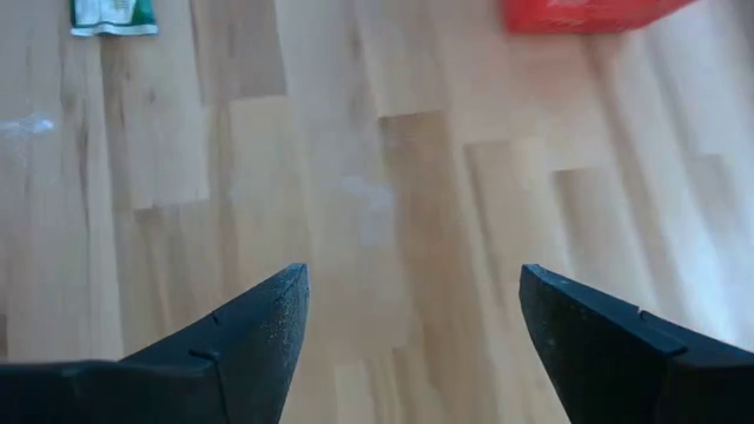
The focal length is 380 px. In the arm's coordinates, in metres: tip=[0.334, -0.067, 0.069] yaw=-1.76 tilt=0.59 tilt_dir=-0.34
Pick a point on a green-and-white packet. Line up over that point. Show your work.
Green-and-white packet: at (113, 18)
Spot straight below the gripper: (387, 288)
Gap right in the picture ≈ -0.139 m
Gap up in the picture ≈ 0.132 m
Picture right, in the arm's axes = (cos(yaw), sin(yaw)) = (cos(-1.76), sin(-1.76)) = (-0.188, -0.982)
Picture up, in the arm's axes = (-sin(yaw), cos(yaw)) = (0.982, -0.188)
Move = gap right × picture right + gap up × picture up = -0.139 × (-0.188, -0.982) + 0.132 × (0.982, -0.188) = (0.156, 0.112) m
New position = tip + move = (0.334, -0.067) + (0.156, 0.112) = (0.490, 0.045) m
Length of the move = √(0.156² + 0.112²) = 0.192 m
Lined up already (within 0.02 m)? 0.192 ≥ 0.02, so no
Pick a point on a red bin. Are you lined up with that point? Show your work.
Red bin: at (522, 21)
Spot straight below the gripper: (387, 288)
Gap right in the picture ≈ 0.074 m
Gap up in the picture ≈ 0.144 m
Picture right, in the arm's axes = (cos(yaw), sin(yaw)) = (cos(-1.76), sin(-1.76)) = (-0.188, -0.982)
Picture up, in the arm's axes = (-sin(yaw), cos(yaw)) = (0.982, -0.188)
Move = gap right × picture right + gap up × picture up = 0.074 × (-0.188, -0.982) + 0.144 × (0.982, -0.188) = (0.127, -0.100) m
New position = tip + move = (0.334, -0.067) + (0.127, -0.100) = (0.461, -0.167) m
Length of the move = √(0.127² + (-0.100)²) = 0.162 m
Lined up (within 0.02 m)? 0.162 ≥ 0.02, so no
